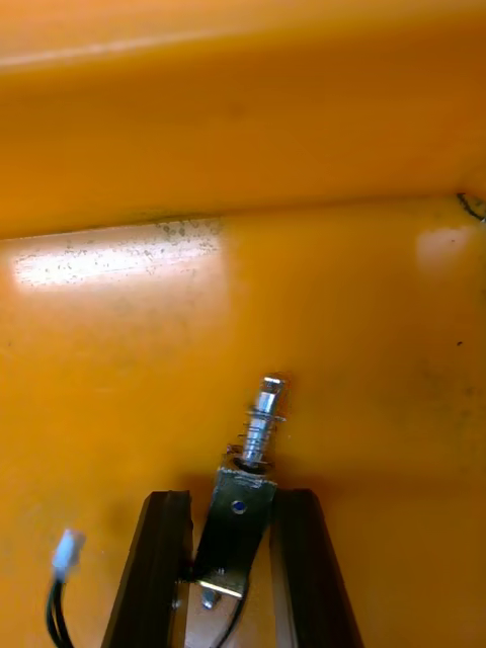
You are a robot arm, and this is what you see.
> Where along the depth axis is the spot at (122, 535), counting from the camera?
approx. 112 mm
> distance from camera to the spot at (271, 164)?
approx. 67 mm
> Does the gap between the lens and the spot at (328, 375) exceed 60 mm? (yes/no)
yes
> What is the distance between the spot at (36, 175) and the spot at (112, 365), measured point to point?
approx. 57 mm
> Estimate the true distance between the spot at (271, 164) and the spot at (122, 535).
approx. 106 mm
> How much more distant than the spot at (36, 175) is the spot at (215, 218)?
approx. 39 mm
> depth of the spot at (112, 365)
approx. 108 mm
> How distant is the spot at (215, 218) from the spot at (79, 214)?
approx. 33 mm
